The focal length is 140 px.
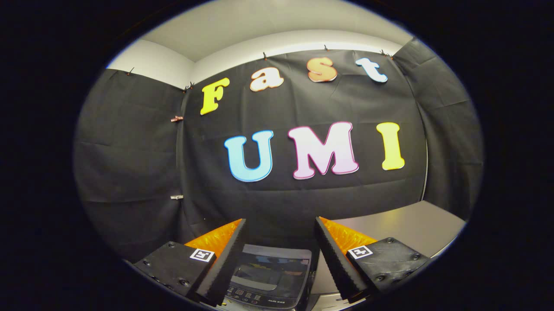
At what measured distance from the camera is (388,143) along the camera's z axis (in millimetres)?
636

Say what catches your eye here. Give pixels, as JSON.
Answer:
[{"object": "washing machine", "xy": [270, 276]}]

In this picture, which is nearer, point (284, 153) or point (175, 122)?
point (284, 153)

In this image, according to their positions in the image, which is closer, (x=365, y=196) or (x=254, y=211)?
(x=365, y=196)

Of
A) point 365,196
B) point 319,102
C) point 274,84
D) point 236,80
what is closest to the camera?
point 365,196

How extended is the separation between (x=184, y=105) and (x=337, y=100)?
4.327 ft

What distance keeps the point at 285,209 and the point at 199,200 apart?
0.652 m

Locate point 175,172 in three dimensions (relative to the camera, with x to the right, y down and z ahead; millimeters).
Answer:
(-836, 100, 903)

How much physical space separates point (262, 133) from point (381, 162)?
0.710 m

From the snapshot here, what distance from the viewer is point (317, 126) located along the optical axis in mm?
744

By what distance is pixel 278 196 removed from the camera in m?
0.762

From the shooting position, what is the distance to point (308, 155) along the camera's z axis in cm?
74.5

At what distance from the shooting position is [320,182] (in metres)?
0.719

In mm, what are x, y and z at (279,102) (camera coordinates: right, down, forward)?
(-10, -414, 804)

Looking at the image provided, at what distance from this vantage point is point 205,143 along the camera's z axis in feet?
2.989

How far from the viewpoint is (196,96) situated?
100.0cm

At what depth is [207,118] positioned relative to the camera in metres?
0.931

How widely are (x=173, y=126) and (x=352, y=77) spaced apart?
1.457m
